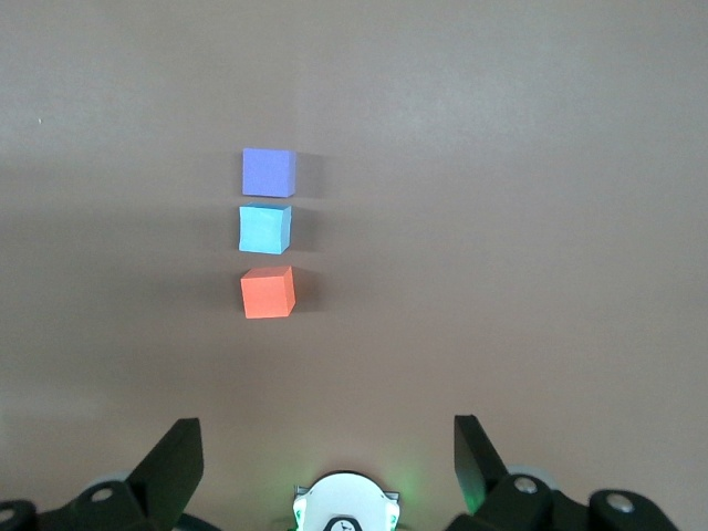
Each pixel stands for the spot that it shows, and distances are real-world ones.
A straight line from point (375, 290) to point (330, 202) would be 5.9 inches long.
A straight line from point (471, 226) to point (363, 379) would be 11.8 inches long.
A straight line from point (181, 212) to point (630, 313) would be 27.5 inches long.
